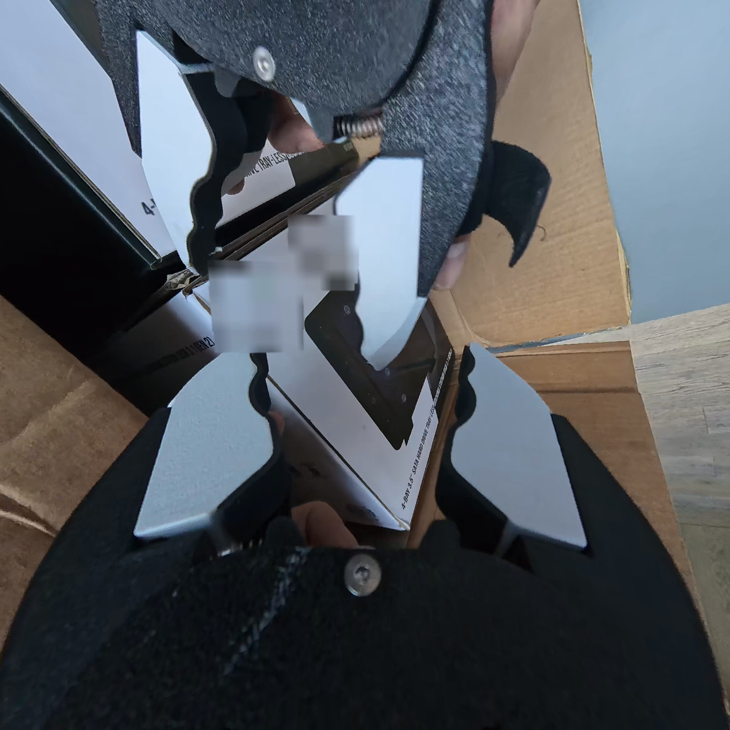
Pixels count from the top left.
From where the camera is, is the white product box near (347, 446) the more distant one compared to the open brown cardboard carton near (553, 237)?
no
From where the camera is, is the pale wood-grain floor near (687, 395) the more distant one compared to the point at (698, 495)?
no
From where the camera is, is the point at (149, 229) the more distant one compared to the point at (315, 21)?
yes
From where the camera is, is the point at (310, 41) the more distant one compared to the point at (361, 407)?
no
